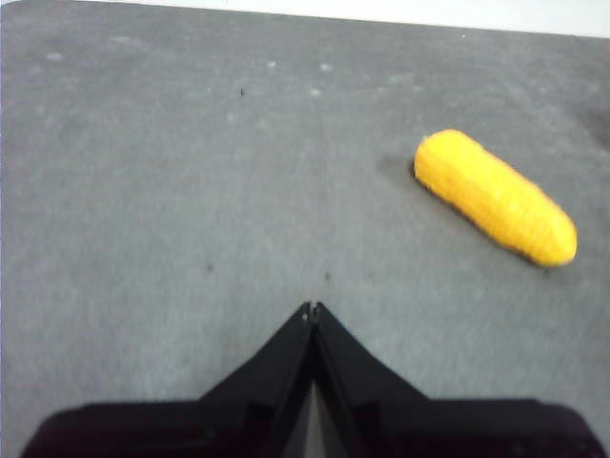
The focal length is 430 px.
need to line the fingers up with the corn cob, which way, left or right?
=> right
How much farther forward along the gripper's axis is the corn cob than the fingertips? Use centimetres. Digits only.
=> 16.7
